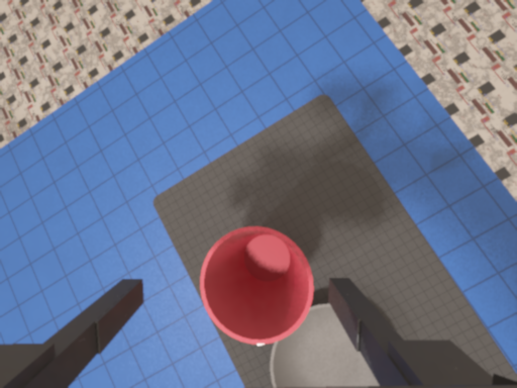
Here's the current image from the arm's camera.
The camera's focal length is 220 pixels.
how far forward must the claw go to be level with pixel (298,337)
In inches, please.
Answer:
4.3 inches ahead.
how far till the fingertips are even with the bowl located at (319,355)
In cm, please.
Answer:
About 10.6 centimeters along the axis.
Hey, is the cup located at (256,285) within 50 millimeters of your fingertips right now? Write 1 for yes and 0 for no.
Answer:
0
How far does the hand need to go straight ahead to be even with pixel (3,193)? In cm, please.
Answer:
Approximately 20.3 centimeters.
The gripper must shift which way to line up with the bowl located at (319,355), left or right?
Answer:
Looks like right.
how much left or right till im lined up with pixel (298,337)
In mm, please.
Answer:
Maybe 56 millimeters to the right.
